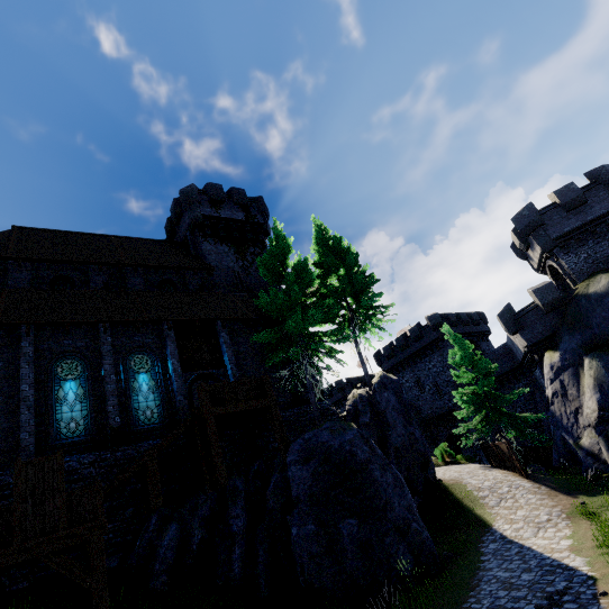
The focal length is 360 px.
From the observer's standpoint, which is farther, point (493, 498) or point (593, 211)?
point (593, 211)

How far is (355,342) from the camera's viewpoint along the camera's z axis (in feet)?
73.8

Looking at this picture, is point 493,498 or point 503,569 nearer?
point 503,569

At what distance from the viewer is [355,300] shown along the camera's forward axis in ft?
81.0

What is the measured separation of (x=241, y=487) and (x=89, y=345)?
373 inches

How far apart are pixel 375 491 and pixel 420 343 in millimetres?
33494

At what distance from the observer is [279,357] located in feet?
56.9

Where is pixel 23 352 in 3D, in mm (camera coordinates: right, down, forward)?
(-11726, 2000, 14230)

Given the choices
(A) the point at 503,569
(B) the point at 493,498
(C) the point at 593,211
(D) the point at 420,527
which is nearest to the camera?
(A) the point at 503,569

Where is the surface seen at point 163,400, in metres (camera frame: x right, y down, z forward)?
(-6.70, 4.58, 16.48)

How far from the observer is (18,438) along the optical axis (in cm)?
1290

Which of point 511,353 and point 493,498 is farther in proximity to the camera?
point 511,353

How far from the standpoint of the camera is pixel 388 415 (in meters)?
19.7

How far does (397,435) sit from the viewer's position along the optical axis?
19420mm

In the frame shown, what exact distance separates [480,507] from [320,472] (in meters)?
9.70

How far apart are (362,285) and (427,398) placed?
2757 centimetres

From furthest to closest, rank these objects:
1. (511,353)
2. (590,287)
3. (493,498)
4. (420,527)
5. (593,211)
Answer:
(511,353) > (593,211) > (590,287) > (493,498) > (420,527)

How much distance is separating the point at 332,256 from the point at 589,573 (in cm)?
1810

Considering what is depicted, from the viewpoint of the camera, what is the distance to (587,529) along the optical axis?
502 inches

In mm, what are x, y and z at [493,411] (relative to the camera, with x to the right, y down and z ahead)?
(13804, 7927, 26837)

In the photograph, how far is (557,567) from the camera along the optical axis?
1052 cm

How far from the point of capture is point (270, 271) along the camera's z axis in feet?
66.8

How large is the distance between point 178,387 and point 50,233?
1660 cm
